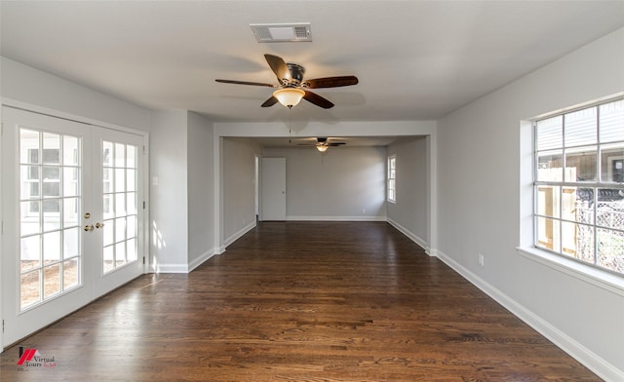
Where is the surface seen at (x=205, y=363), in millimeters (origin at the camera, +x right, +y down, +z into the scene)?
(-796, 1291, 2082)

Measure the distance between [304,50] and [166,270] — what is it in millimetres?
3609

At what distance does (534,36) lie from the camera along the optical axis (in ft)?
6.25

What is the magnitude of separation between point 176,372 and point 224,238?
12.0ft

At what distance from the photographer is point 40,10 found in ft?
5.31

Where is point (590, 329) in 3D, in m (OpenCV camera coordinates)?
(2.01, 1.00, 2.02)

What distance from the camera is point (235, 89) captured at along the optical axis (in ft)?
10.1

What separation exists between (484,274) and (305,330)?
2328mm

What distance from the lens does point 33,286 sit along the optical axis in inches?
98.3

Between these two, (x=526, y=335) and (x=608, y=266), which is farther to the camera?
(x=526, y=335)

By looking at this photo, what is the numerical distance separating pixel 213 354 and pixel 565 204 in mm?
3180

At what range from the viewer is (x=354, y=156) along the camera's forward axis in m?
8.70

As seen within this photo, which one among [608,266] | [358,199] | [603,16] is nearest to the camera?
[603,16]

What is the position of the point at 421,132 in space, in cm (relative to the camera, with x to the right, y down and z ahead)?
(190, -102, 484)

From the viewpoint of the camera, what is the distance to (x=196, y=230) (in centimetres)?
432

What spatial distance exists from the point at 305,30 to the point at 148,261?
12.6 ft

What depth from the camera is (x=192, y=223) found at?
4176mm

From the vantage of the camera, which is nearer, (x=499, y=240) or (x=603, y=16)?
(x=603, y=16)

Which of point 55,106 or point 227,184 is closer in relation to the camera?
point 55,106

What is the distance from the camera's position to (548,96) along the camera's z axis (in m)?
2.38

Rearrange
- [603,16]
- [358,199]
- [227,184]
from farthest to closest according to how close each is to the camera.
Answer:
[358,199]
[227,184]
[603,16]

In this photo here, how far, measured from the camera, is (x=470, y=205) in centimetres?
371

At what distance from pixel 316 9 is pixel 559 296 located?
286cm
